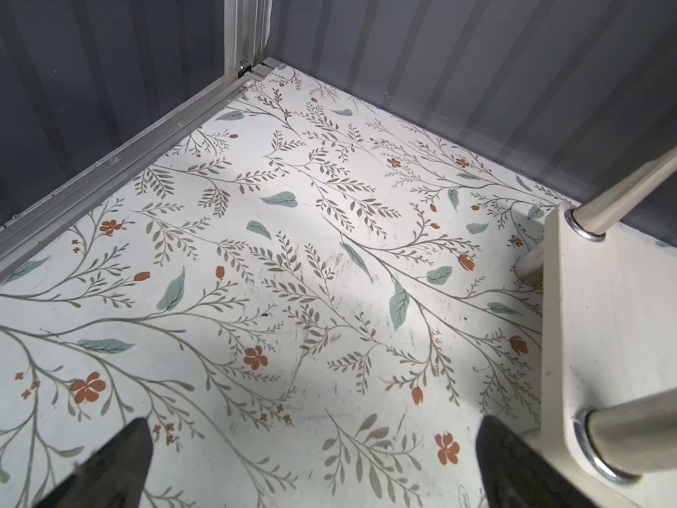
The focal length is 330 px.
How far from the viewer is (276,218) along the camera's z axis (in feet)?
0.891

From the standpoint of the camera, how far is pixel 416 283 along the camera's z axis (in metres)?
0.274

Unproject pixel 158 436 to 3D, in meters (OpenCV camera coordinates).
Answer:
(-0.095, 0.089, 0.166)

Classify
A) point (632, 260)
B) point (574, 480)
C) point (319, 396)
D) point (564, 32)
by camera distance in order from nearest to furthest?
1. point (574, 480)
2. point (319, 396)
3. point (632, 260)
4. point (564, 32)

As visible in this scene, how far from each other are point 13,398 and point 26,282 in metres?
0.066

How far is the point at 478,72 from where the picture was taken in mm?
402

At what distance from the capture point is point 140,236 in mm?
226

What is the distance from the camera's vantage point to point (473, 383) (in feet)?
0.778

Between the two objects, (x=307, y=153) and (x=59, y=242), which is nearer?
(x=59, y=242)

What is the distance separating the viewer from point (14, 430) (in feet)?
0.489

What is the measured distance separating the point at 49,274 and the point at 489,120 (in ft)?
1.565

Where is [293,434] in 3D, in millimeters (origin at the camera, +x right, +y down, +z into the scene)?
(-26, 95, 185)

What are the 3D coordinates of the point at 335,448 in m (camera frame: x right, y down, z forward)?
(-0.003, 0.103, 0.188)

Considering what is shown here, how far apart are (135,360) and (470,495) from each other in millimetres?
207

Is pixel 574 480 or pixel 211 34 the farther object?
pixel 211 34

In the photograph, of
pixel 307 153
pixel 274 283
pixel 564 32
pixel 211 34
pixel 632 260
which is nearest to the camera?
pixel 274 283

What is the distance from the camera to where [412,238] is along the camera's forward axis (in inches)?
11.90

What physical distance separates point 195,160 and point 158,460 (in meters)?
0.218

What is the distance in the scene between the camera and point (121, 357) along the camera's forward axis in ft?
0.591

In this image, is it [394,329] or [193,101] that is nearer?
[394,329]

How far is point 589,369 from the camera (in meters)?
0.186

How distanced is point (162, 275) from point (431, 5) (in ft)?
1.277

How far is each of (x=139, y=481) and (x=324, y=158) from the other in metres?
0.292
